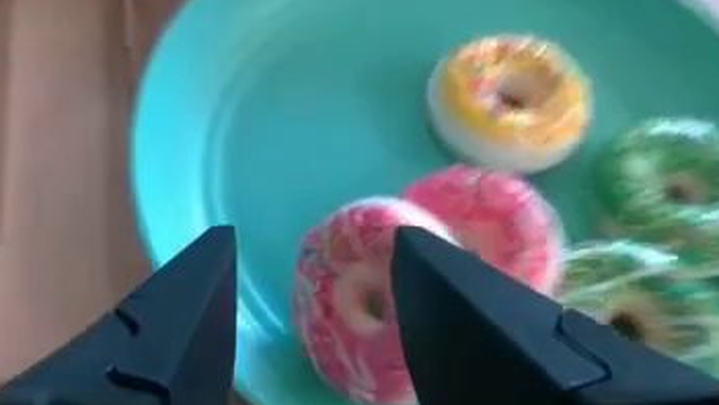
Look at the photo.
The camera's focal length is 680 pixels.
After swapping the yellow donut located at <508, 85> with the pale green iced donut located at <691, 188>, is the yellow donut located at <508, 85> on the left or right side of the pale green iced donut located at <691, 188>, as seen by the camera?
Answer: right
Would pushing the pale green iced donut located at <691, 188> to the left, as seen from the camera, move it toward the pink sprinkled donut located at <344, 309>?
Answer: yes
